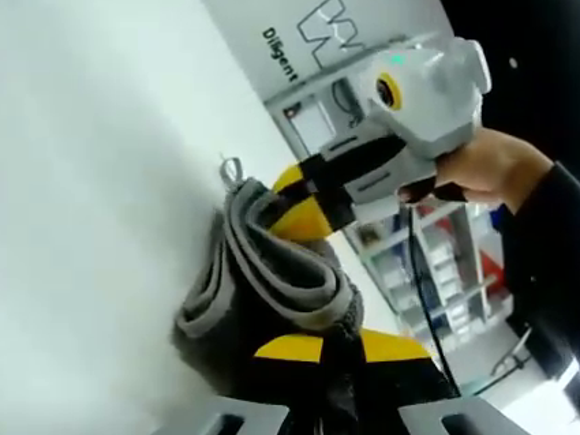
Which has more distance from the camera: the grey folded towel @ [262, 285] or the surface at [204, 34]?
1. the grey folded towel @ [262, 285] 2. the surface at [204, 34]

2

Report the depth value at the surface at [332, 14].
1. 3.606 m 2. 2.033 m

2

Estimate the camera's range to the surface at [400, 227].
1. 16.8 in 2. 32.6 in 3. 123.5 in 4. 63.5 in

3

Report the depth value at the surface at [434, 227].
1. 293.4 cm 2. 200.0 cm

1

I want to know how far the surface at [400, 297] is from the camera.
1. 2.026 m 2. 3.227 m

2

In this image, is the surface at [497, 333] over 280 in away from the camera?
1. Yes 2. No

2

